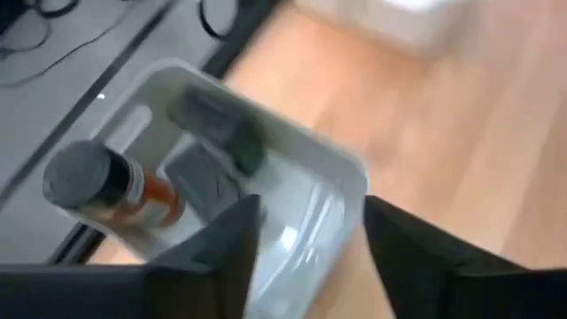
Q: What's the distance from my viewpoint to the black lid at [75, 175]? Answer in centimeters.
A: The black lid at [75, 175] has a depth from the camera of 16.9 centimeters.
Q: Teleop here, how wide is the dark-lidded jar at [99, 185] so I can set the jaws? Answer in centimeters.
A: Edge to edge, the dark-lidded jar at [99, 185] spans 4.7 centimeters.
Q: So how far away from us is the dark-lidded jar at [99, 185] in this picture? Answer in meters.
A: The z-distance from the camera to the dark-lidded jar at [99, 185] is 0.167 meters.
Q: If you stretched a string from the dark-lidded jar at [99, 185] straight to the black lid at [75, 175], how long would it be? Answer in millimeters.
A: The Euclidean distance from the dark-lidded jar at [99, 185] to the black lid at [75, 175] measures 17 millimeters.
